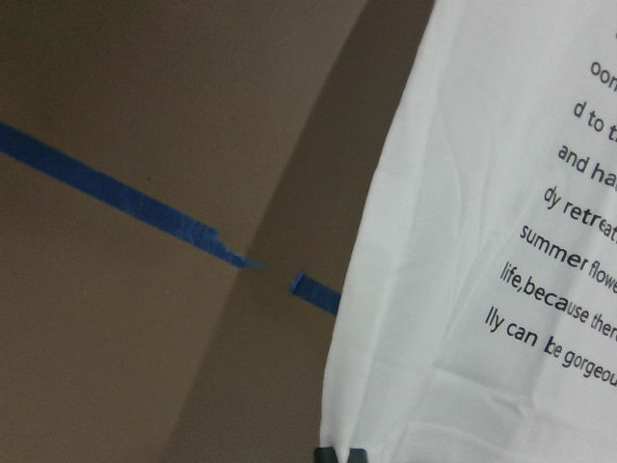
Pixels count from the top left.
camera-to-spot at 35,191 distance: 17 cm.
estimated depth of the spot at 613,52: 21 cm.
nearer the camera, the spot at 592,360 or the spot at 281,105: The spot at 281,105.
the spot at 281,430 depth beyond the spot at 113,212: 3 cm.
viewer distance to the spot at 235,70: 18 cm.
